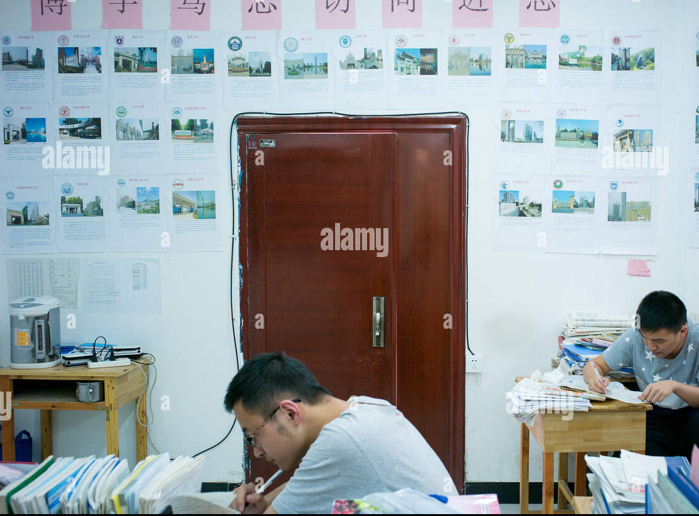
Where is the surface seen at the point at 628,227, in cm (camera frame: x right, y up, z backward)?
(154, 17, -276)

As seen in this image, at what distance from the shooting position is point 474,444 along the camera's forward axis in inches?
110

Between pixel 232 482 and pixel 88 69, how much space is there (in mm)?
2447

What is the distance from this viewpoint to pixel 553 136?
2.77 metres

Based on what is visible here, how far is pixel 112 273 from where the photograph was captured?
2860 millimetres

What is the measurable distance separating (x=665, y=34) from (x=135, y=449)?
147 inches

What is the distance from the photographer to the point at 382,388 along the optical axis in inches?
110

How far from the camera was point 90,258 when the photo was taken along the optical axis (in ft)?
9.39

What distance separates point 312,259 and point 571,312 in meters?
1.48

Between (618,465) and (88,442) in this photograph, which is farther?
(88,442)

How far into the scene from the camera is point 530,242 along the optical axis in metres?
2.79

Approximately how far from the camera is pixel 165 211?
2.84 m

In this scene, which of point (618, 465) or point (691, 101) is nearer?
point (618, 465)

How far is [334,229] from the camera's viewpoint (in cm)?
282

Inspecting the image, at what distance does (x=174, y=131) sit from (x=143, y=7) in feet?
2.29

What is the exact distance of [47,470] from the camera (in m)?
1.12

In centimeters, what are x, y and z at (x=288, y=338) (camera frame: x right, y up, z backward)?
(-35, -46, -285)

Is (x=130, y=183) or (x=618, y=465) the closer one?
(x=618, y=465)

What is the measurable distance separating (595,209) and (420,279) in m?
1.03

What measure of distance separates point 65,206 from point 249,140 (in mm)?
1100

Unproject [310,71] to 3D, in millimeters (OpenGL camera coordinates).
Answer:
(-215, 1021, -2800)
